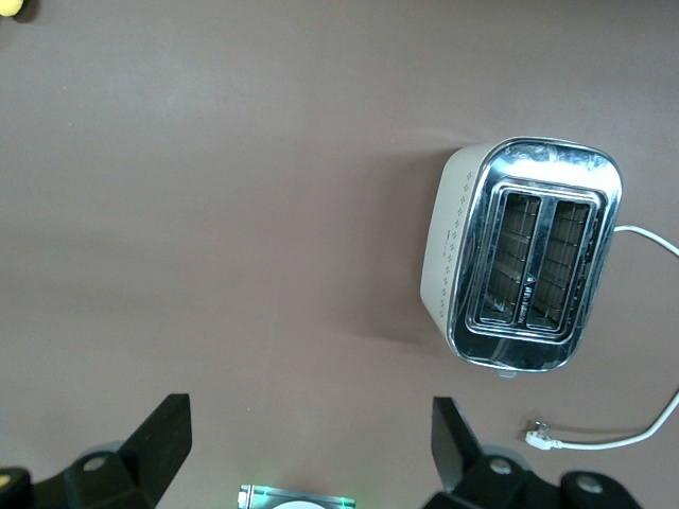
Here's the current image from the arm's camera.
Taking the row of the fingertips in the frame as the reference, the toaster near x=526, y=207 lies above it.
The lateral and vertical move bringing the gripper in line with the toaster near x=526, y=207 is 0.209 metres right and 0.080 metres up.
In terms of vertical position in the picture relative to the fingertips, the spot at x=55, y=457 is further down.
